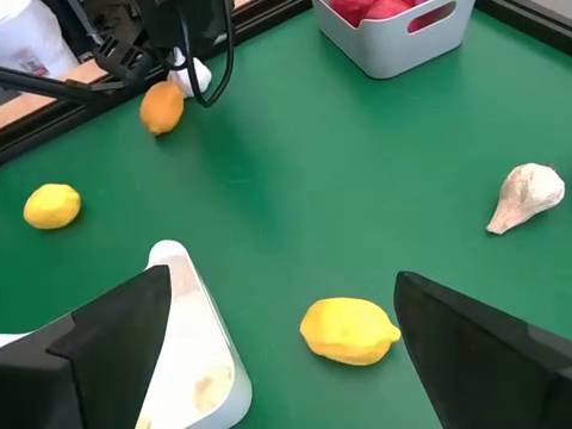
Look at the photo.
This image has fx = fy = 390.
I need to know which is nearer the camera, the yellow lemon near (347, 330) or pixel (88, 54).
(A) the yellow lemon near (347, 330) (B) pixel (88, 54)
A
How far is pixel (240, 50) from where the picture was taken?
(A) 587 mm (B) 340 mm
A
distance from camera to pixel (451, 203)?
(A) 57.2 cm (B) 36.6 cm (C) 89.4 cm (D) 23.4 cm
B
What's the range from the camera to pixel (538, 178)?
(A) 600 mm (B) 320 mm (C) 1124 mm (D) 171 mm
B
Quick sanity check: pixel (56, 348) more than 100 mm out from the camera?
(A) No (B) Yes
A
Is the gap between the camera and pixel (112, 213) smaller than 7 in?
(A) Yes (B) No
B
